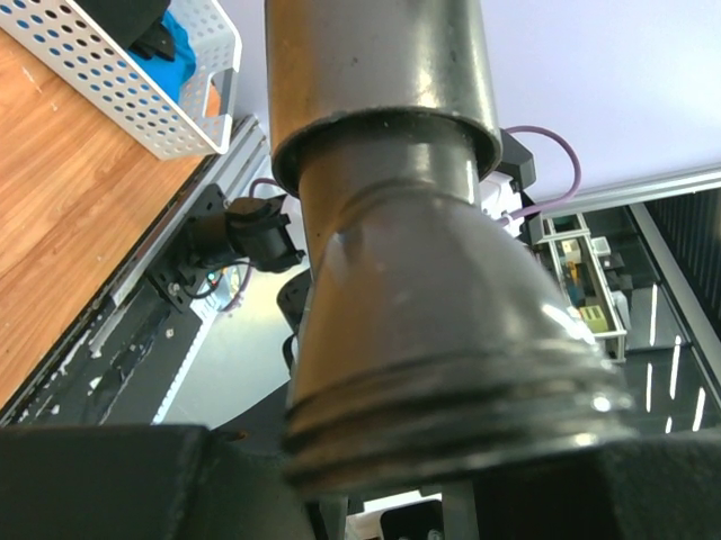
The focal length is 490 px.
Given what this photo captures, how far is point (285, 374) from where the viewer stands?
2.629ft

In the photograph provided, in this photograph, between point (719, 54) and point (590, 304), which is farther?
point (590, 304)

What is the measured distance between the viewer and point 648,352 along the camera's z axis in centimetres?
417.9

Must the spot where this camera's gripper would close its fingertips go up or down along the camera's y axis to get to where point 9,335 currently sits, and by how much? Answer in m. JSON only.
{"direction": "down", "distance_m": 0.033}

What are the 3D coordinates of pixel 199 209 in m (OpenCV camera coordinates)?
(-0.208, -0.079, 0.654)

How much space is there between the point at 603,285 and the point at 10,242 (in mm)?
4793

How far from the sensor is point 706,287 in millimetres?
3959

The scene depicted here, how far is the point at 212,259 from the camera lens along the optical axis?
62.0 cm

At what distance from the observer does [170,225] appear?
1.967 ft

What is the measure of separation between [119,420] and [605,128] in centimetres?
85.9

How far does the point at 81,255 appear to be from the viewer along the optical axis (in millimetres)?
481

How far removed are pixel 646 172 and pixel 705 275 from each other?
4.03 m

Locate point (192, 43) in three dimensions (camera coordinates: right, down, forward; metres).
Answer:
(-0.222, -0.301, 0.661)

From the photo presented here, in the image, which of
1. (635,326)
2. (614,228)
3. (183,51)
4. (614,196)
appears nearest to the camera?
(183,51)

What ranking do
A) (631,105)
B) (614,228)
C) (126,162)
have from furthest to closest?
1. (614,228)
2. (631,105)
3. (126,162)

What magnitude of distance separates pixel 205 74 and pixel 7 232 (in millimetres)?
331

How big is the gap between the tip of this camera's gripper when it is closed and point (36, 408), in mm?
394

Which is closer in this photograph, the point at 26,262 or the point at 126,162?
the point at 26,262

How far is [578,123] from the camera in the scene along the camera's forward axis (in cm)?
77.1

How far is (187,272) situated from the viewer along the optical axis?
608 mm

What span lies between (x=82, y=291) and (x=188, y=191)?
0.22 meters

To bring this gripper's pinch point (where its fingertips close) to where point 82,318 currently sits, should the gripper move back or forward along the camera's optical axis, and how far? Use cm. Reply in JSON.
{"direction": "forward", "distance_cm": 32.6}

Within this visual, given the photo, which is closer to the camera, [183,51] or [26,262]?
[26,262]

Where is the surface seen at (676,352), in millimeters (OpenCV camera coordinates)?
(2793, 731, 4052)

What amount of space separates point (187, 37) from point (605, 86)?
23.96 inches

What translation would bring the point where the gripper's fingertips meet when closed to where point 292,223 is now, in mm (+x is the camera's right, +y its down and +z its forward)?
(-89, -74, 423)

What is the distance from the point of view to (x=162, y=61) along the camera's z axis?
1.881ft
